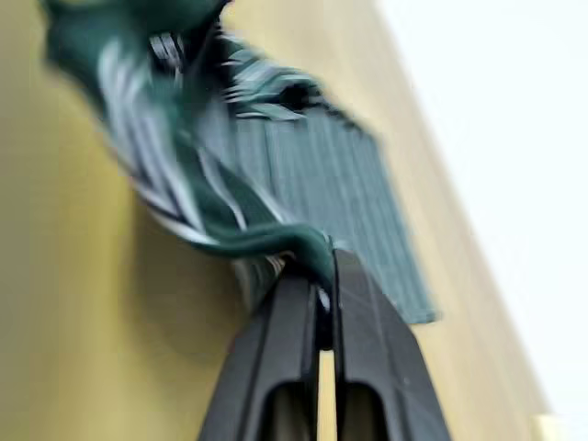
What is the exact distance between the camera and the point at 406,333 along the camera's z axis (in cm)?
6.2

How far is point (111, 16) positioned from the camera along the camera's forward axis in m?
0.104

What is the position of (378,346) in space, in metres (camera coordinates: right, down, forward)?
(0.017, 0.023, 0.058)

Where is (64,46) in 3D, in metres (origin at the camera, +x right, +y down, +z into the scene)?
(-0.082, -0.067, 0.097)

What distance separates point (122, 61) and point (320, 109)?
0.871ft

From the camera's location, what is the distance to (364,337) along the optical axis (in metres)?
0.059

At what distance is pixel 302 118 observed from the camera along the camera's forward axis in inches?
12.04

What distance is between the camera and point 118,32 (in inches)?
4.13

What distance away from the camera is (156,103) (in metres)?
0.104

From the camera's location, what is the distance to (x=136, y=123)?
99 millimetres

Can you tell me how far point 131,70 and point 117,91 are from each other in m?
0.011

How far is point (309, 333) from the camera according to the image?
0.203 ft

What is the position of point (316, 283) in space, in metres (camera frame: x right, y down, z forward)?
(0.005, 0.013, 0.074)

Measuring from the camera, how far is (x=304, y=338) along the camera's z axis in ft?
0.199

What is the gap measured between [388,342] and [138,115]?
10.9 cm
